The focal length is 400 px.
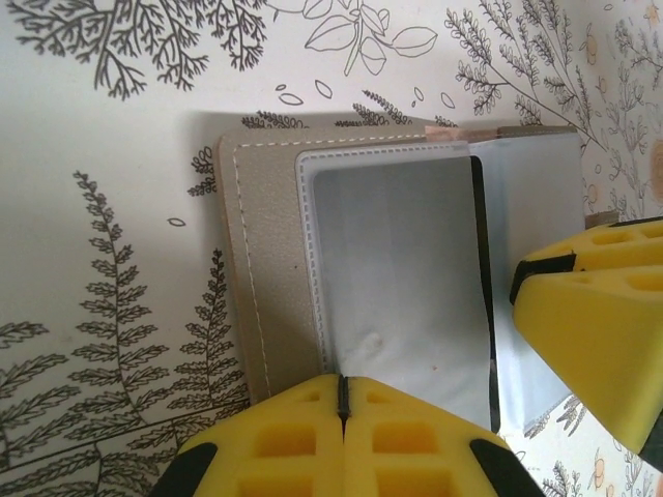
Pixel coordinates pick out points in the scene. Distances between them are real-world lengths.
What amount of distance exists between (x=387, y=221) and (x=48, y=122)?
0.238ft

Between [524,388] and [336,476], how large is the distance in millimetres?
108

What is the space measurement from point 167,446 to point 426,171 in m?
0.089

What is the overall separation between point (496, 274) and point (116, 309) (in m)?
0.106

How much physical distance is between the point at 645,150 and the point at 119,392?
0.917 ft

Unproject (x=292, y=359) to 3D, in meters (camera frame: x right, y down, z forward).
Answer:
(-0.010, 0.025, 0.091)

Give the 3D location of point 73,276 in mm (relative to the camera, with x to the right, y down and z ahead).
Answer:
(-46, 5, 70)

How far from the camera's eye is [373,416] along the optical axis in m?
0.070

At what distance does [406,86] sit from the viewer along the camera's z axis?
0.384ft

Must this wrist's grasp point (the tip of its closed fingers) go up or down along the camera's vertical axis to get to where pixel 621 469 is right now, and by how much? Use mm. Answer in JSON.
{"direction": "down", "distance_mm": 81}

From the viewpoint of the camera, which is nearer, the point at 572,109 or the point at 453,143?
the point at 453,143

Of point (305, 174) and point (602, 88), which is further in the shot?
point (602, 88)

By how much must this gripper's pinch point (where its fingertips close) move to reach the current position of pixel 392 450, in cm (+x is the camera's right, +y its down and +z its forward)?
(0.8, 0.1, -2.3)

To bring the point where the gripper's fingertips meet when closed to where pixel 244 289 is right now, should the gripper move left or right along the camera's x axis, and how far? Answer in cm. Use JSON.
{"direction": "left", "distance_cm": 2.1}

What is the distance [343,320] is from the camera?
0.096 meters

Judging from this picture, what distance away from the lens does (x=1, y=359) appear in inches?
2.54

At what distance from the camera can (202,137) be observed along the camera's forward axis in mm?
83

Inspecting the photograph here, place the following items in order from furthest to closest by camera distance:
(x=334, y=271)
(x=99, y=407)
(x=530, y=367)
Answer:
(x=530, y=367) > (x=334, y=271) > (x=99, y=407)

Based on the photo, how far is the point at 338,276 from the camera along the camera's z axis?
0.312 feet

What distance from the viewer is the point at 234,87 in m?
0.087

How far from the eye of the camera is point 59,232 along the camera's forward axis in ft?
0.226

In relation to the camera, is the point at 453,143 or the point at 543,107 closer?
the point at 453,143

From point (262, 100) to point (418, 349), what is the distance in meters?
0.074

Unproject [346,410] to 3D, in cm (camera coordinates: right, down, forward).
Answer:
(0.2, 2.9, 7.3)

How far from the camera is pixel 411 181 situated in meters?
0.107

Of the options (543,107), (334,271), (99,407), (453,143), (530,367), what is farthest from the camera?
(543,107)

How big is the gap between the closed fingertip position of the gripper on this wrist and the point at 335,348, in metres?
0.011
